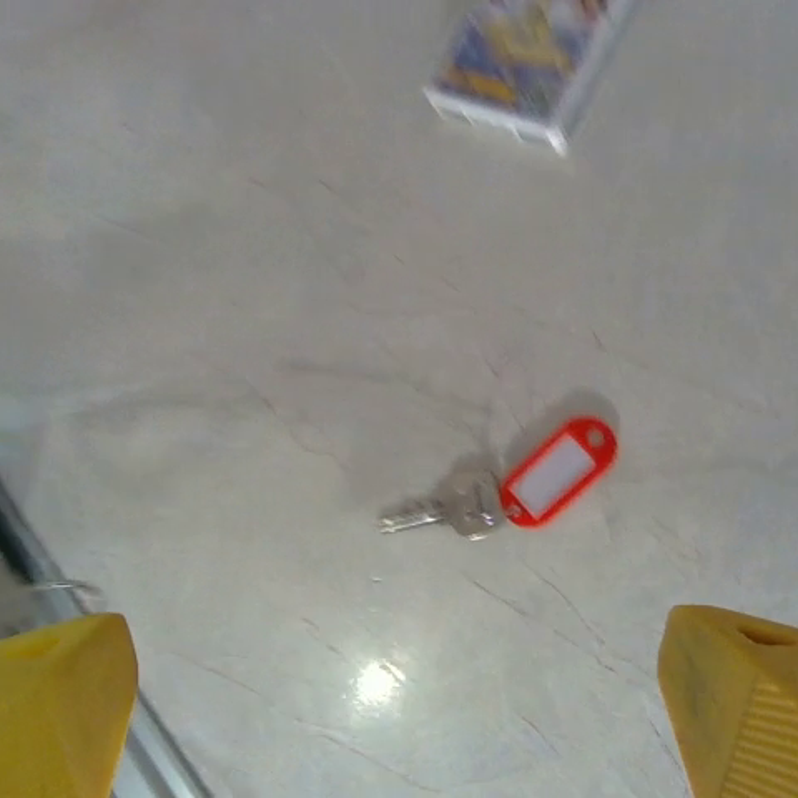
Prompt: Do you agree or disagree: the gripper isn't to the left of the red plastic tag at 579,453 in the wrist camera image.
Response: disagree

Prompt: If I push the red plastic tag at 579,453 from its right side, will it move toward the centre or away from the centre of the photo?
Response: toward the centre

